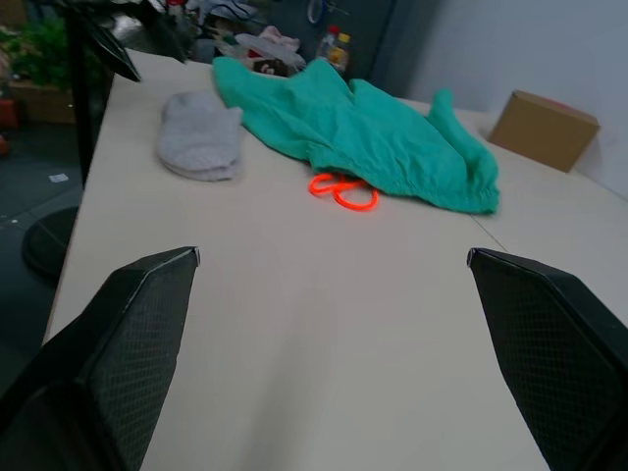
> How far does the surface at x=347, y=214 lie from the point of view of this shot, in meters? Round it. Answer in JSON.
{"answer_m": 0.35}
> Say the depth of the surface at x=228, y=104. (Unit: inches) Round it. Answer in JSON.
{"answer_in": 20}
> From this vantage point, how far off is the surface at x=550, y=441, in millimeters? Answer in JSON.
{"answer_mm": 67}
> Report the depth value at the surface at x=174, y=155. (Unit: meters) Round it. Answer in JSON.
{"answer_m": 0.35}
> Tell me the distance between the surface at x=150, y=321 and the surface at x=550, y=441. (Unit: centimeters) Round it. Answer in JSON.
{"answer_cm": 7}
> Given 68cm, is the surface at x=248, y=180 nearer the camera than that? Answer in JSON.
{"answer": true}
